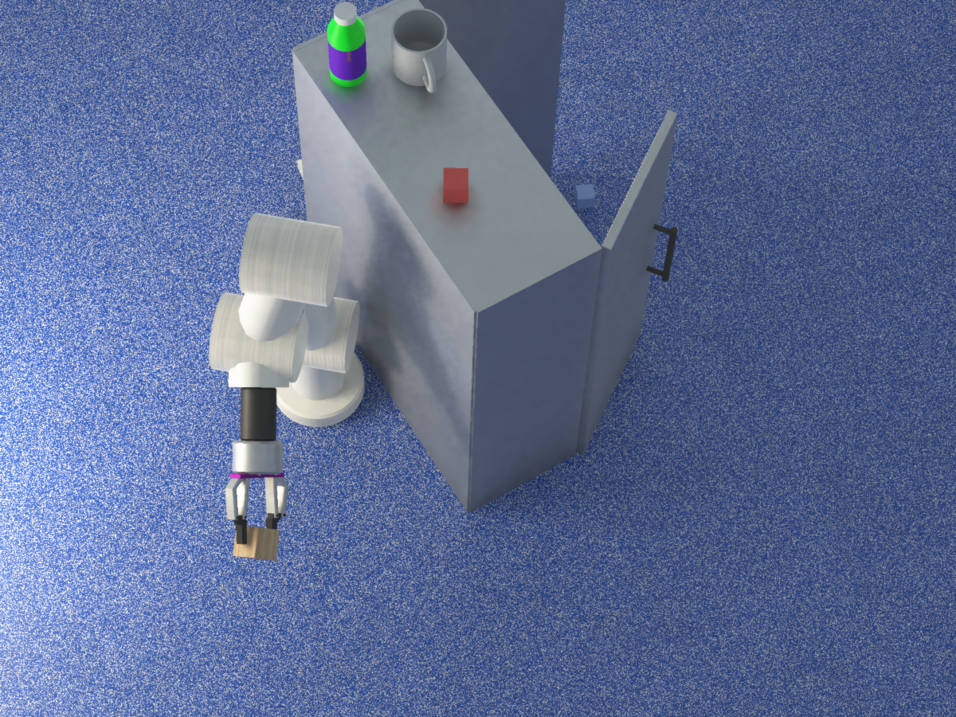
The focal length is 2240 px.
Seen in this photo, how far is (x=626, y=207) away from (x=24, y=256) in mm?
1141

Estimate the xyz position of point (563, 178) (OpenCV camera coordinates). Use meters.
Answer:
(0.142, -0.300, 3.726)

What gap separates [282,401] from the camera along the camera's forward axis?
347.6cm

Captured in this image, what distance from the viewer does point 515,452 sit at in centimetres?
333.5

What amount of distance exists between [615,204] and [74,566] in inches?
41.74

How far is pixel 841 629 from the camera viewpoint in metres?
3.349

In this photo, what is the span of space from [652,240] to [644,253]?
39mm

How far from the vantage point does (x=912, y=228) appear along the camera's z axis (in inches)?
145.36

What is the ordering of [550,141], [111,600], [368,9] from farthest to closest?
[368,9] → [550,141] → [111,600]

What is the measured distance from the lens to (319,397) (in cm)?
346.9

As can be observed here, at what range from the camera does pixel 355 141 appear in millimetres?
3017

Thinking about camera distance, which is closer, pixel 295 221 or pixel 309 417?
pixel 295 221

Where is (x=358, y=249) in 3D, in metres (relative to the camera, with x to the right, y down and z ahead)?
(-0.174, -0.159, 3.271)

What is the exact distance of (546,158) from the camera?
3661mm

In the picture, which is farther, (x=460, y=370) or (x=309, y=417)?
(x=309, y=417)

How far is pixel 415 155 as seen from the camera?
3.007 meters

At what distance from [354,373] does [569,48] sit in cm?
74.4
